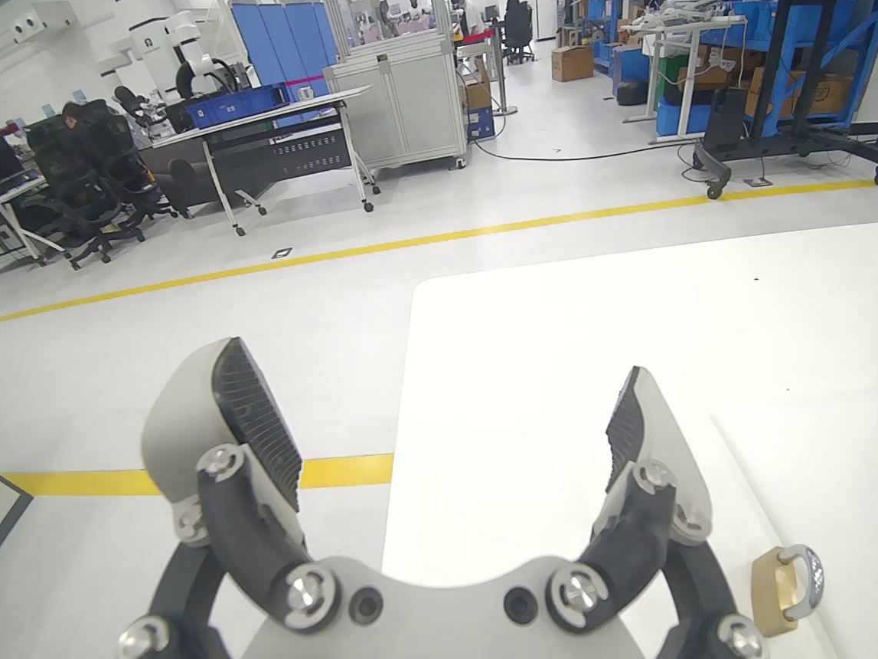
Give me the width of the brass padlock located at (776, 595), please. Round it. ~4 centimeters
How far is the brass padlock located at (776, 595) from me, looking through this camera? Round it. ~19 centimeters
